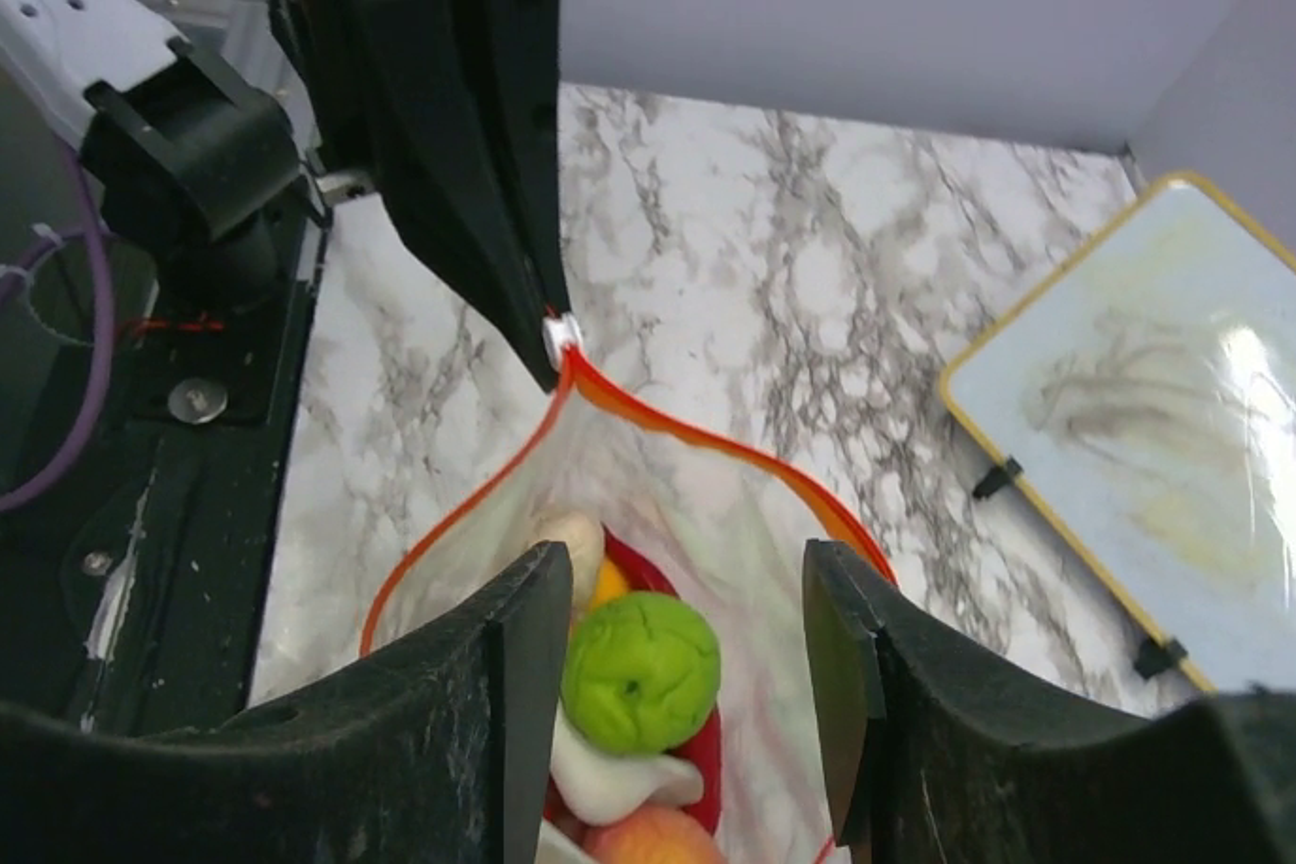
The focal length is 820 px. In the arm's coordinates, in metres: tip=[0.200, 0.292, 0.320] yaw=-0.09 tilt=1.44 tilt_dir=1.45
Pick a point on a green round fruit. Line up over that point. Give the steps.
Green round fruit: pixel (640, 689)
Where the gripper would land: (557, 810)
Error right in the image ≈ 0.019 m
Error up in the image ≈ 0.027 m
Image right, in the arm's axes = (cos(yaw), sin(yaw)) = (cos(-0.09), sin(-0.09)) = (0.996, -0.090)
Image up, in the arm's axes = (-sin(yaw), cos(yaw)) = (0.090, 0.996)
Move = error right · image right + error up · image up = 0.019 · (0.996, -0.090) + 0.027 · (0.090, 0.996) = (0.021, 0.025) m
Goal = tip + move = (0.200, 0.292) + (0.021, 0.025) = (0.221, 0.317) m
Length of the move = √(0.021² + 0.025²) = 0.033 m
Lined up to begin with (within 0.02 m)? 0.033 ≥ 0.02, so no
